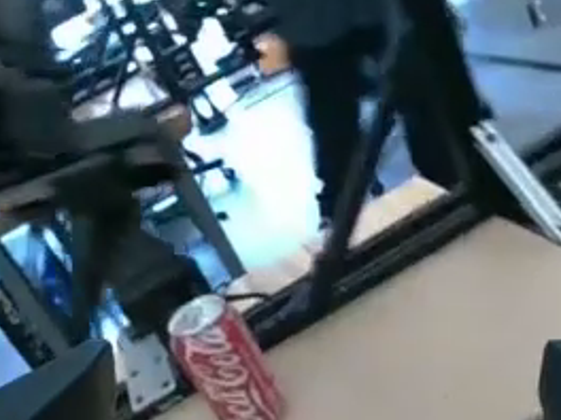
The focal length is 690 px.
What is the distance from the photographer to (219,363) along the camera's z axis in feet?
1.93

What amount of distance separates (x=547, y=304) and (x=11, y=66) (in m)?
0.50

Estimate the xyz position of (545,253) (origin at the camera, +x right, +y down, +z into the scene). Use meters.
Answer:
(0.269, 0.045, 0.705)

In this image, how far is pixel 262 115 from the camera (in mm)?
3766

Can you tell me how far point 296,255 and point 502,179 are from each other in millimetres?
288

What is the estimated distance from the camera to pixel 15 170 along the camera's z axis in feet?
1.13

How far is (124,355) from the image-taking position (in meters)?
0.81

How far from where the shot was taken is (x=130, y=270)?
0.68m

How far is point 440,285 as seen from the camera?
73.0 cm

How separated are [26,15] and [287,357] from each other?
0.47m

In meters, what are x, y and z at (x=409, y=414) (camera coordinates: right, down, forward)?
(0.108, 0.173, 0.572)

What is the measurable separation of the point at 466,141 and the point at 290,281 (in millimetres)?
264

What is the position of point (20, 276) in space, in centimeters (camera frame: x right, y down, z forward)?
(-83.2, 21.5, 216.5)

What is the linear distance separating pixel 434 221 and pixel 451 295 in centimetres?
13.5

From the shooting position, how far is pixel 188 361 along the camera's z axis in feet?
1.95

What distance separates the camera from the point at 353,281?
0.78m

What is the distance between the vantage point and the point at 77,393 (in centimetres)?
8.7

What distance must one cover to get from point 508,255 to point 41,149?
535 millimetres
